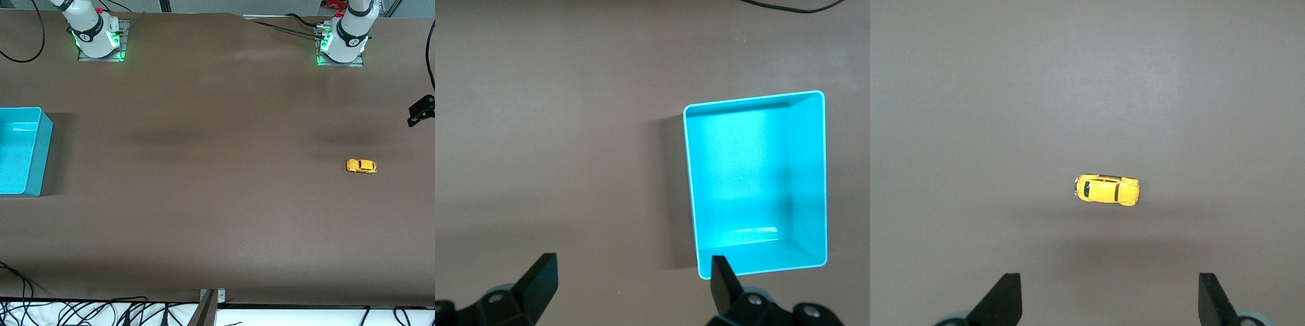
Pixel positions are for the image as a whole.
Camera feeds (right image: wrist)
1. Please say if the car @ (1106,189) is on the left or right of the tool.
left
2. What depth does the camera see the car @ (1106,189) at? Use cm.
51.8
